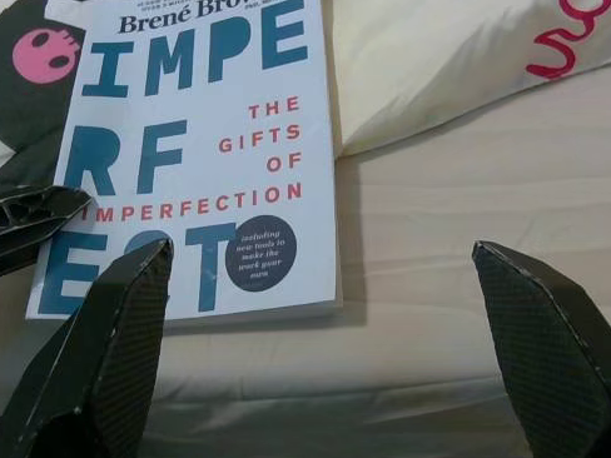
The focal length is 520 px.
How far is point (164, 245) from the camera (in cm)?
10.5
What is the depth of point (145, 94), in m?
0.271
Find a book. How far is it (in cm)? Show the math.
Pixel: (198, 144)
Endpoints: (62, 140), (330, 126)
Apparent size = sqrt((330 - 62)^2 + (140 - 126)^2) = 268 px
Real size: about 13.9 cm
Distance from the camera = focal length * real size / apparent size = 520 * 13.9 / 268 = 27.0 cm
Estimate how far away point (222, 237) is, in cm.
23.1
